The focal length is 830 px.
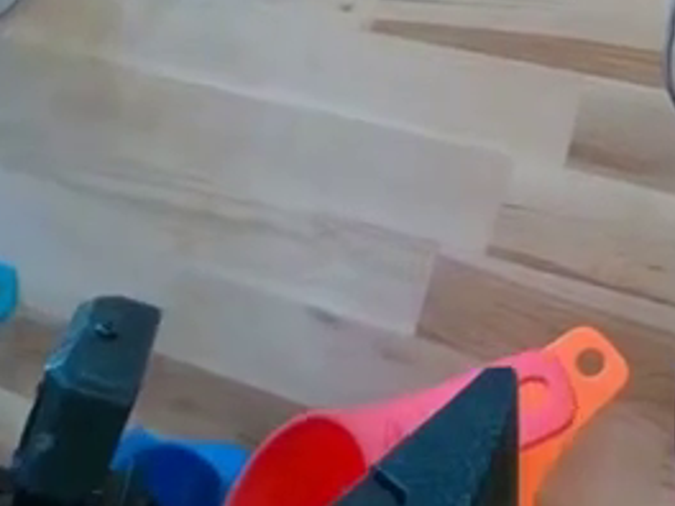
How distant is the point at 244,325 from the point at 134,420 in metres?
0.07

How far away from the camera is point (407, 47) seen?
1.313ft

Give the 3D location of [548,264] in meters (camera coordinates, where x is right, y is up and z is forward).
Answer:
(0.091, -0.005, 0.350)

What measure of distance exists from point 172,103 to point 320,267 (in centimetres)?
12.7

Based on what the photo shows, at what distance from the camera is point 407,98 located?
396mm

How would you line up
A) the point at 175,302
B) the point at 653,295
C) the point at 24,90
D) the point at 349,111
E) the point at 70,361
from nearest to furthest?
the point at 70,361, the point at 653,295, the point at 349,111, the point at 175,302, the point at 24,90

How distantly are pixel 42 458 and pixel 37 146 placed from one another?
0.31 metres

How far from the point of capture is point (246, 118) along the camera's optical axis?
17.17 inches

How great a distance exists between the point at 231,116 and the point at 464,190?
134 millimetres

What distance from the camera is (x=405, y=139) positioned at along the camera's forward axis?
1.288ft

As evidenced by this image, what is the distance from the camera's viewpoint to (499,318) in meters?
0.36

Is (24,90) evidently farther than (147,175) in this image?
Yes

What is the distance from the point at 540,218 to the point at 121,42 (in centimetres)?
25.8

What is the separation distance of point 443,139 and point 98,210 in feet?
0.63

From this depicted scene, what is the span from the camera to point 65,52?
500mm

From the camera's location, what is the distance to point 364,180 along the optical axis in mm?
399

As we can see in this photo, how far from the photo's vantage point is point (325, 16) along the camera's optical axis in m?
0.42

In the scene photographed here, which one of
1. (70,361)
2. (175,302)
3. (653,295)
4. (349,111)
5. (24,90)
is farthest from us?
(24,90)

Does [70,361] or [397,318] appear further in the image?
[397,318]

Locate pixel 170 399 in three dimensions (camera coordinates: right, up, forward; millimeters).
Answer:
(-78, -71, 427)

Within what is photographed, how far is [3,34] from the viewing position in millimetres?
524

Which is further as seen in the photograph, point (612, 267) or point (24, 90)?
point (24, 90)

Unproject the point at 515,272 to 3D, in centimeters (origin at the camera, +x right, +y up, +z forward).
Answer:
(7.8, -0.8, 35.6)
